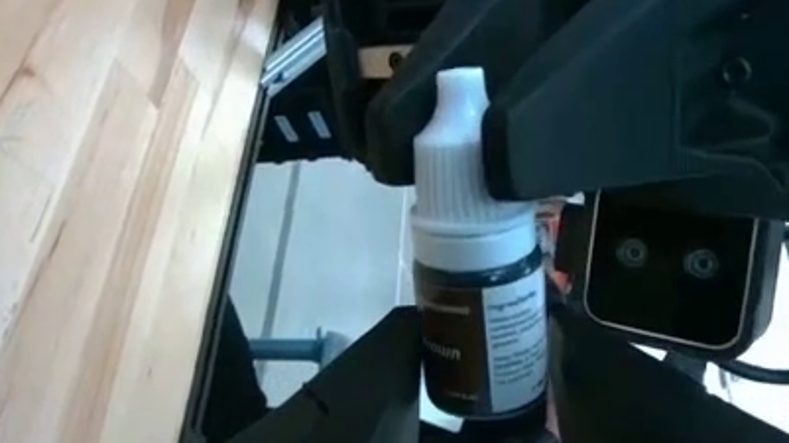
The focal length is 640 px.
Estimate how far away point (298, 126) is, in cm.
70.9
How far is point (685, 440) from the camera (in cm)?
6.4
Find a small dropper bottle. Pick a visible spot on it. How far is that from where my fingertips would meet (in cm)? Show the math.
Where the fingertips would meet: at (487, 336), depth ≈ 11.0 cm
Small dropper bottle: at (479, 308), depth ≈ 8.3 cm
Forward = object depth - fingertip depth = 8.3 - 11.0 = -2.7 cm
Right of the fingertips ≈ -0.4 cm
Down from the fingertips ≈ -0.8 cm
Distance = √(forward² + right² + down²) = √((-2.7)² + (-0.4)² + (-0.8)²) = 2.8 cm
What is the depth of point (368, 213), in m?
3.35
